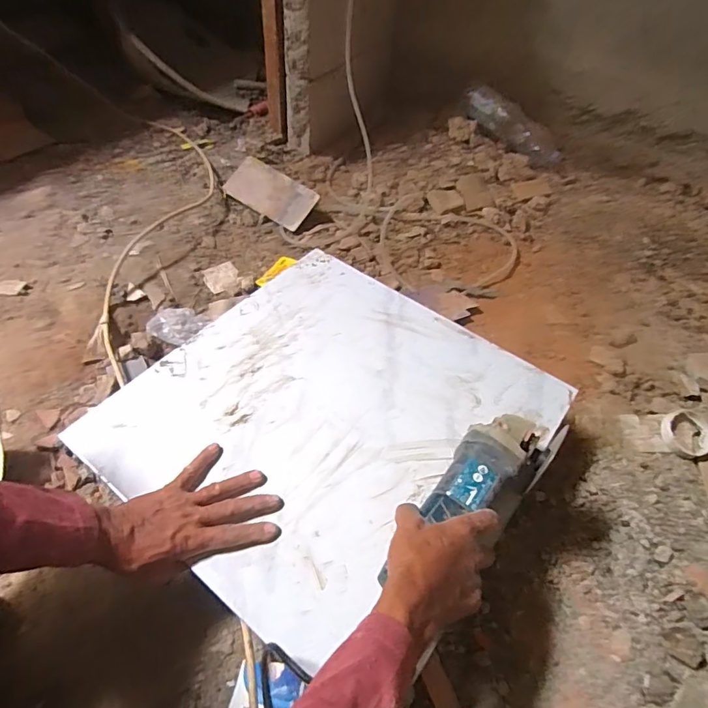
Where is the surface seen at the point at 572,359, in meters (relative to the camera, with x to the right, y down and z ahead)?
(0.409, 0.010, 0.899)

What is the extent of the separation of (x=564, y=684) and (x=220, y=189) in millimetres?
1137

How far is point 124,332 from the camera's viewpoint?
33.89 inches

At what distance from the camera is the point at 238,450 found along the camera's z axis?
0.601 meters

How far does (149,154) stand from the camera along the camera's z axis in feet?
4.181

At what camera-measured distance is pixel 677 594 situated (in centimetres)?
64.0

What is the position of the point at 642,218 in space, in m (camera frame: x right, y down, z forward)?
(0.730, -0.344, 1.217)

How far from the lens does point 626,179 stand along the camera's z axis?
1307 millimetres

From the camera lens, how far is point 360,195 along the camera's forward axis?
125.2 centimetres

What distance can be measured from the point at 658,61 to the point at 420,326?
3.670 feet

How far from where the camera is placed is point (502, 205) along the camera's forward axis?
3.903ft

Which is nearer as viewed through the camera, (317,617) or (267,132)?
(317,617)

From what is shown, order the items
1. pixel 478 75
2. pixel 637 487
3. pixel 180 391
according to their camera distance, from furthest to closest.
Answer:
1. pixel 478 75
2. pixel 637 487
3. pixel 180 391

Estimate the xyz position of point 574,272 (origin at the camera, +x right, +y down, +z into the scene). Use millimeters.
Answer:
(493, -183, 1078)

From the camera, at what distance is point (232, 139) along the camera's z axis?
1.362 metres

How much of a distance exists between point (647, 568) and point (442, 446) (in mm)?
341

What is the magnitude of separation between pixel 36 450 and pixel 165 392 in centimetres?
25.1

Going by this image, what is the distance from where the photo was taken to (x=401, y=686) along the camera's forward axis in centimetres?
33.4

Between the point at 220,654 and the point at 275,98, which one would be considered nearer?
the point at 220,654

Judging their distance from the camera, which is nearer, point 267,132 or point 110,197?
point 110,197

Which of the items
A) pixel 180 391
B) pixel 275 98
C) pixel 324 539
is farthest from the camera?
pixel 275 98

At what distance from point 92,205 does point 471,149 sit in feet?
3.200

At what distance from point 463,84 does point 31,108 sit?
4.498 feet
